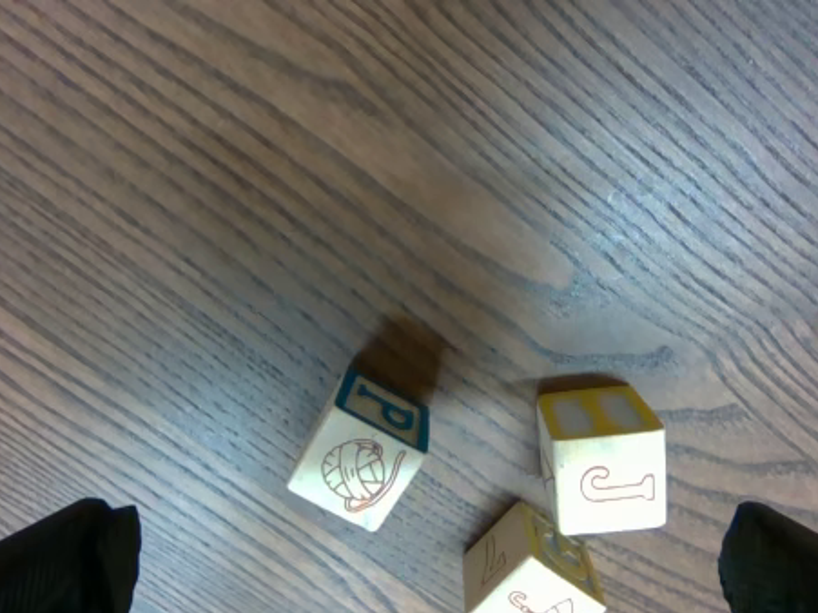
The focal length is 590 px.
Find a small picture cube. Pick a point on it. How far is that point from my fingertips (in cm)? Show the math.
Where the fingertips would meet: pixel (400, 536), depth ≈ 9.5 cm
Small picture cube: pixel (599, 427), depth ≈ 16.1 cm
Forward = object depth - fingertip depth = 16.1 - 9.5 = 6.6 cm
Right of the fingertips ≈ 5.4 cm
Down from the fingertips ≈ -0.7 cm
Total distance = √(forward² + right² + down²) = √(6.6² + 5.4² + (-0.7)²) = 8.6 cm
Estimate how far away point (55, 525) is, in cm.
8.1
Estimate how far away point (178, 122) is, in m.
0.168
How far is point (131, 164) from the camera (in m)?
0.172
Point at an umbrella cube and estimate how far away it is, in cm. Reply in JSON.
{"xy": [535, 606], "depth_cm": 17.4}
